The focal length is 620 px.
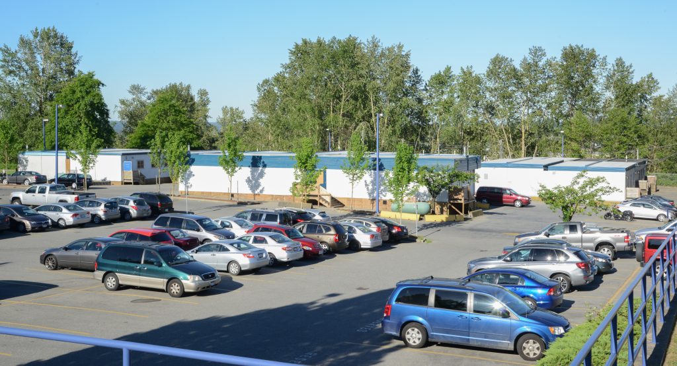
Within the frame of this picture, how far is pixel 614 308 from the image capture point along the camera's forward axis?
6246mm

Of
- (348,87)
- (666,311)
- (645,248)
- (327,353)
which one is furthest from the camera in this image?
(348,87)

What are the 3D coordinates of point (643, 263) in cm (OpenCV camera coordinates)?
(1121, 295, 2264)

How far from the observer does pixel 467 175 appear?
4284 centimetres

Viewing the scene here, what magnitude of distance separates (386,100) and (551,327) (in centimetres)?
6624

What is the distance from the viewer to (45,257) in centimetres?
2362

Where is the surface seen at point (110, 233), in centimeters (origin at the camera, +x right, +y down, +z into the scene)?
(-1242, 275, 3350)

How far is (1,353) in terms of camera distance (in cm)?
747

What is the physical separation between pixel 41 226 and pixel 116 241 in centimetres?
1277

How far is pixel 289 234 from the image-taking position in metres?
27.8

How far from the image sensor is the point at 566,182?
55.8 metres

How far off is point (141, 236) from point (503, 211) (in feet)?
108

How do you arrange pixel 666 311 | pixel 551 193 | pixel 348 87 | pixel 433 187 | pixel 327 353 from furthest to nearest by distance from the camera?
pixel 348 87
pixel 433 187
pixel 551 193
pixel 327 353
pixel 666 311

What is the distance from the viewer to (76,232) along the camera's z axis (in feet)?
110

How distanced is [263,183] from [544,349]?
40.2 m

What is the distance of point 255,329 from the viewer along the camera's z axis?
1556 centimetres

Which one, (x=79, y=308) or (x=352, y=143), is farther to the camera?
(x=352, y=143)

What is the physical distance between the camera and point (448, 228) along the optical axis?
39656 millimetres

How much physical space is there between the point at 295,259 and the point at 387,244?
859 cm

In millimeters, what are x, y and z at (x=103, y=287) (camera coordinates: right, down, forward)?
(-7927, 3512, 20781)

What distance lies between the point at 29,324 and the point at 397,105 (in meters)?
63.9

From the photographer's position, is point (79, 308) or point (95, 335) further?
point (79, 308)

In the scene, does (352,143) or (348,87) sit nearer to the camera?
(352,143)
